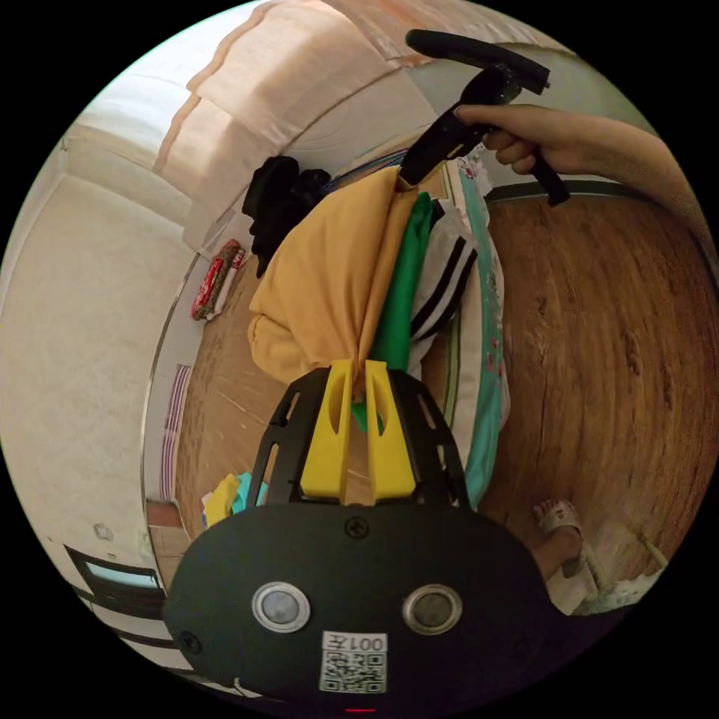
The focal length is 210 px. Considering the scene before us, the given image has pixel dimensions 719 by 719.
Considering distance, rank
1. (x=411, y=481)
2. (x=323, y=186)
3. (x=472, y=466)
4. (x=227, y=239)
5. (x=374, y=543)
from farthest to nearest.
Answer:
(x=227, y=239), (x=323, y=186), (x=472, y=466), (x=411, y=481), (x=374, y=543)

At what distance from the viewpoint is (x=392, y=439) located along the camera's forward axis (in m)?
0.077

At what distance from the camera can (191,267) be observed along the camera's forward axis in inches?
50.35

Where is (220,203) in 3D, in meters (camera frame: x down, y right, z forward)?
(-0.916, -0.816, 0.810)

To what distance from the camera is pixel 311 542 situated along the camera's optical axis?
1.63 inches

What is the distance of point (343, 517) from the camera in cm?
4.7

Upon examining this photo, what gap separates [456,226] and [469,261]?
0.044 meters

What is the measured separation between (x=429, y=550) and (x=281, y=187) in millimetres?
883

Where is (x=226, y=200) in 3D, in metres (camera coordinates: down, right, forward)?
(-0.900, -0.754, 0.788)

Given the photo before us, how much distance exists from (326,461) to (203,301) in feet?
4.873

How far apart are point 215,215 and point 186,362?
1.136m

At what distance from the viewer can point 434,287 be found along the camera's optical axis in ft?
0.665

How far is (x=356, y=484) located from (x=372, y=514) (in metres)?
0.235

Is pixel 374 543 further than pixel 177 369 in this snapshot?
No

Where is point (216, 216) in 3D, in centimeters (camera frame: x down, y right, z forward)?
(-92.3, -92.5, 91.9)

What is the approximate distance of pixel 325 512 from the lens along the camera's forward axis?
4.8 cm

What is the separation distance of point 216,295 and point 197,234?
0.605 m

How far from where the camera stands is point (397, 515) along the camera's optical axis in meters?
0.048

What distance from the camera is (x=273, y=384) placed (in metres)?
0.457

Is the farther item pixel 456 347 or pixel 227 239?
pixel 227 239

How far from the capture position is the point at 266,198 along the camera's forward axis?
54.3 centimetres

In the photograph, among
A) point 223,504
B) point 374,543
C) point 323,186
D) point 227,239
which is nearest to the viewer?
point 374,543

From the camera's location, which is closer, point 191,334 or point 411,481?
point 411,481
